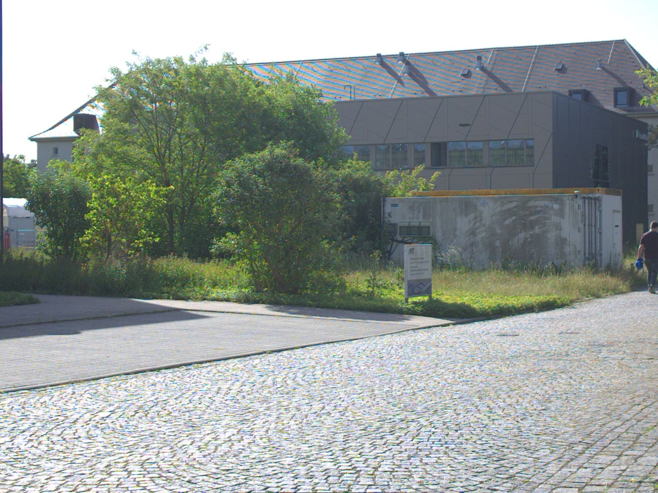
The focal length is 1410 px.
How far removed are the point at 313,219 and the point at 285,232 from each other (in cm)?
69

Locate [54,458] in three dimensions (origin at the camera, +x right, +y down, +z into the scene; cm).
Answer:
(-178, 137, 914)

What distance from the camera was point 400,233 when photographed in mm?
41840

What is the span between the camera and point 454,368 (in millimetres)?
15656

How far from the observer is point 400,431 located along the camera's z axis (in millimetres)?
10416

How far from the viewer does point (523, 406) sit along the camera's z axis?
12043 millimetres

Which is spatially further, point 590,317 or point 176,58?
point 176,58

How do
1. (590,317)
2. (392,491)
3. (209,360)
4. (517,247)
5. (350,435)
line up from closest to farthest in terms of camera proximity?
(392,491) → (350,435) → (209,360) → (590,317) → (517,247)

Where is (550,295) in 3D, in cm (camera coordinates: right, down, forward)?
(485, 107, 3082)

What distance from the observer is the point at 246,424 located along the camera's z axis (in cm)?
1082

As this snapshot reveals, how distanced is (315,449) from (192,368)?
20.8 feet

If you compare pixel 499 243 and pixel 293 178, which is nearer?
pixel 293 178

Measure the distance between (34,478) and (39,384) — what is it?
212 inches

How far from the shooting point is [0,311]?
2340 centimetres

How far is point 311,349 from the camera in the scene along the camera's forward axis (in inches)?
725

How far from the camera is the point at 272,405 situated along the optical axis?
39.1 feet

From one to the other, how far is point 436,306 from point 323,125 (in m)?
21.3

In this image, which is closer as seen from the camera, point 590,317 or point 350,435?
point 350,435

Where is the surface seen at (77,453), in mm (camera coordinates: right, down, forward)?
(-1654, 1354, 9282)

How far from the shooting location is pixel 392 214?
138 feet

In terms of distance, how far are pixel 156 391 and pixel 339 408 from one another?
2285 millimetres

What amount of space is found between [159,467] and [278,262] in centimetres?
2021

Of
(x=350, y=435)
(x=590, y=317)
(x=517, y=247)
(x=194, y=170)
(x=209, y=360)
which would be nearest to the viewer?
(x=350, y=435)
